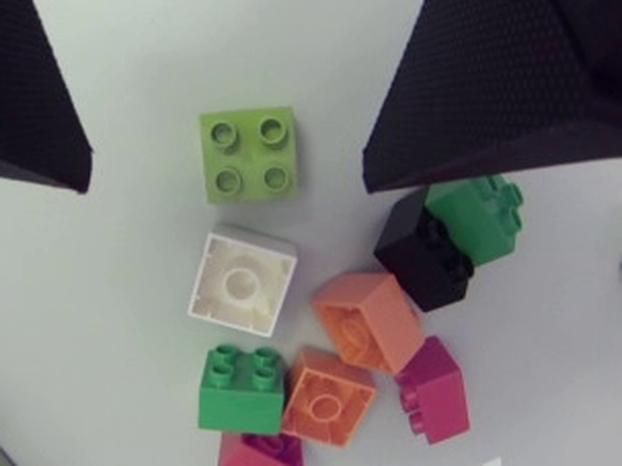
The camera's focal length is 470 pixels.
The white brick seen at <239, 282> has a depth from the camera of seventeen centimetres.
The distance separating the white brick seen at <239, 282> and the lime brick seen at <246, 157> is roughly five centimetres.
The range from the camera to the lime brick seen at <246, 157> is fifteen centimetres.
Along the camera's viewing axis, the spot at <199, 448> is twenty centimetres out.
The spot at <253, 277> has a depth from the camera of sixteen centimetres.
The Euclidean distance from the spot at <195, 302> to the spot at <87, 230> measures six centimetres.
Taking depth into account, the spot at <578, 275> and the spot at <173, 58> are twenty centimetres apart.
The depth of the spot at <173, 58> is sixteen centimetres.
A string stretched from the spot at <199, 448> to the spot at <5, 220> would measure fourteen centimetres.
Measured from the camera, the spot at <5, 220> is seventeen centimetres away.
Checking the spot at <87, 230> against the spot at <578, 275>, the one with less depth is the spot at <87, 230>.
